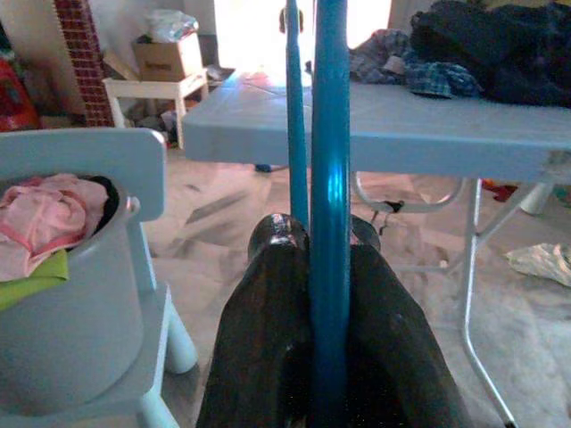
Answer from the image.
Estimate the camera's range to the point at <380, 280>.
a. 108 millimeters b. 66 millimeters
b

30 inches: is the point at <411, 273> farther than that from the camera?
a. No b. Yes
b

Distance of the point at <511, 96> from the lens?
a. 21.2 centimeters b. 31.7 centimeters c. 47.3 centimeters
c

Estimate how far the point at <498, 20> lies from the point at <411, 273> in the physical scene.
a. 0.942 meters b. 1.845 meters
a

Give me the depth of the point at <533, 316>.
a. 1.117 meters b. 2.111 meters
a

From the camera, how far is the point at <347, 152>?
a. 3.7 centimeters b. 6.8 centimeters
b

